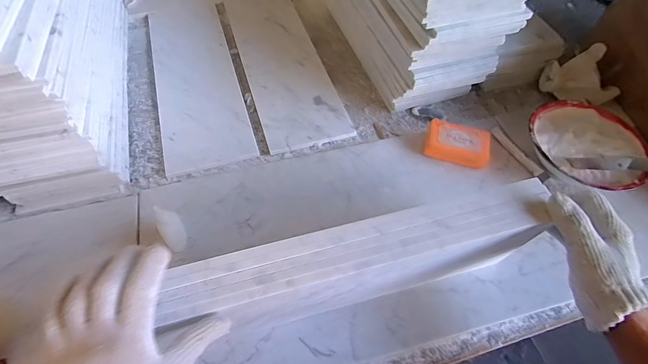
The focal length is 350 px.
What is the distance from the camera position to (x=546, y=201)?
0.37 meters

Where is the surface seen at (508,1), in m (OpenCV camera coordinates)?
(0.247, -0.243, 0.474)

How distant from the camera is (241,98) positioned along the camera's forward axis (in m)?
0.63

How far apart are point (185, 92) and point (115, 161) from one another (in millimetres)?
197

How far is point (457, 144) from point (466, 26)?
175 mm

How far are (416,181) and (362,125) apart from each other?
141 mm

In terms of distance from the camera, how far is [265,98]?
629mm

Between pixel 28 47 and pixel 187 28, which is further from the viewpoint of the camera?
pixel 187 28

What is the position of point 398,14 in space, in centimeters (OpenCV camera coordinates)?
(11.5, -26.0, 53.6)

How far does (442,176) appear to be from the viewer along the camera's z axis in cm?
55.4

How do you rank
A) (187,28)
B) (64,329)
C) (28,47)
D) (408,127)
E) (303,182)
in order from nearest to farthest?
(64,329), (28,47), (303,182), (408,127), (187,28)

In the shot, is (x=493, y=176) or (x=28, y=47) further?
(x=493, y=176)

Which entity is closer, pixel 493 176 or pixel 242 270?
pixel 242 270

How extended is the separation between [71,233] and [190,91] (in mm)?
308

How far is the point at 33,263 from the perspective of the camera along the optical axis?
0.45m

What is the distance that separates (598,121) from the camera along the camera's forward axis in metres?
0.57

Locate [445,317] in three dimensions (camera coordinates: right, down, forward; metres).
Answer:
(0.153, 0.170, 0.456)

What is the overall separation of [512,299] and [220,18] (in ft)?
2.50

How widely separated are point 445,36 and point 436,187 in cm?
22.0

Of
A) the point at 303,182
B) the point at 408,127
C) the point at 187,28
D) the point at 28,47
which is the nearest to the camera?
the point at 28,47

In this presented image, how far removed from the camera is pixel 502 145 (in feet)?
1.95

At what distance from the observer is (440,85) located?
0.58m

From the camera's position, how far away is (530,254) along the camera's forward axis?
50.1 cm
